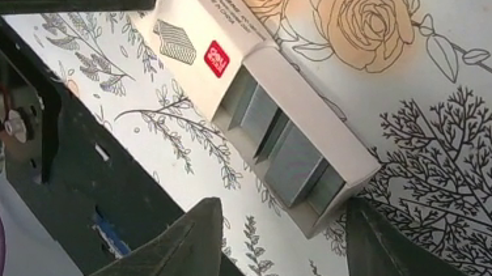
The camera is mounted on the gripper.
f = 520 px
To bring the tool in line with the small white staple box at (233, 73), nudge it left.
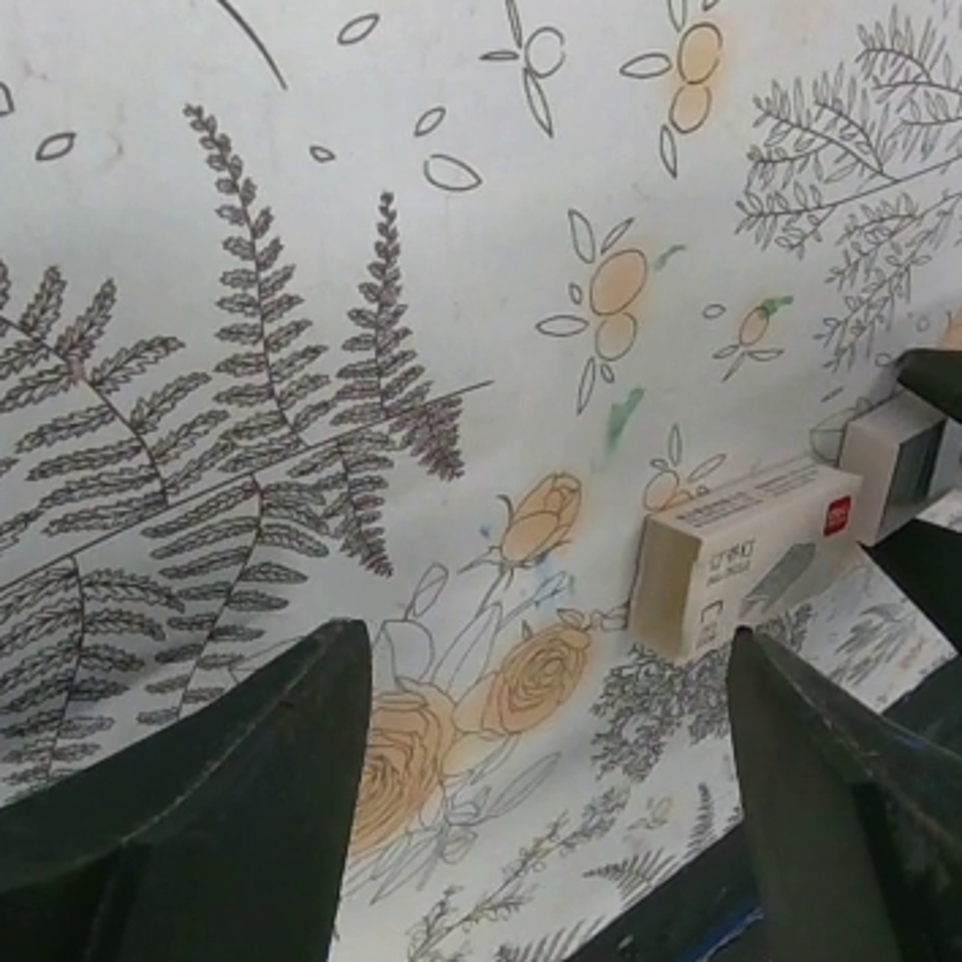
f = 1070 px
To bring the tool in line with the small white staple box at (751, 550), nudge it right.
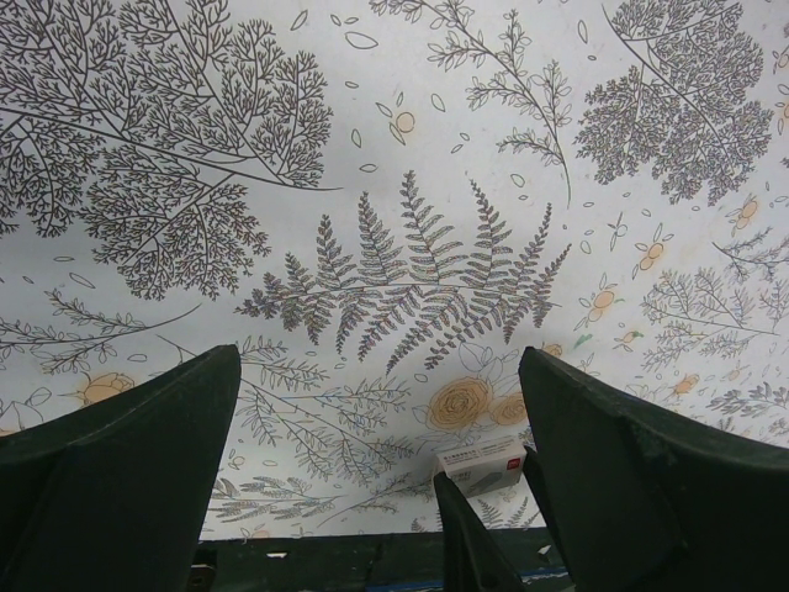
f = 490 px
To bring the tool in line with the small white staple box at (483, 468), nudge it right.
